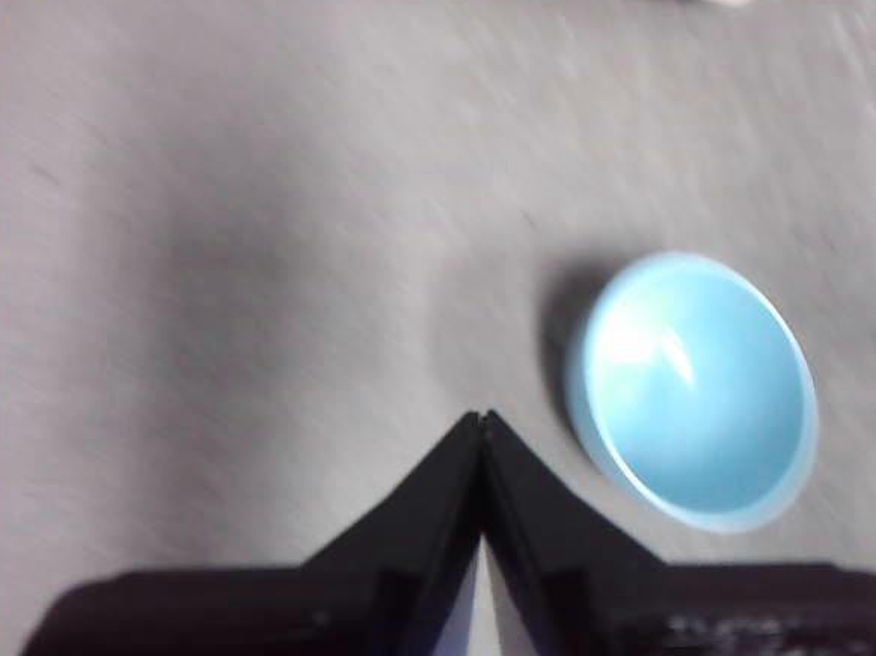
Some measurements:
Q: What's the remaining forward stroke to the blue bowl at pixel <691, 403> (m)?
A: 0.206 m.
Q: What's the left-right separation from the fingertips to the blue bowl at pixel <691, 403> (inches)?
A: That's 4.2 in right.
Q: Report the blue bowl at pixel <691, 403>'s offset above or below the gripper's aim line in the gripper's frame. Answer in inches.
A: Move the gripper 4.1 in down.
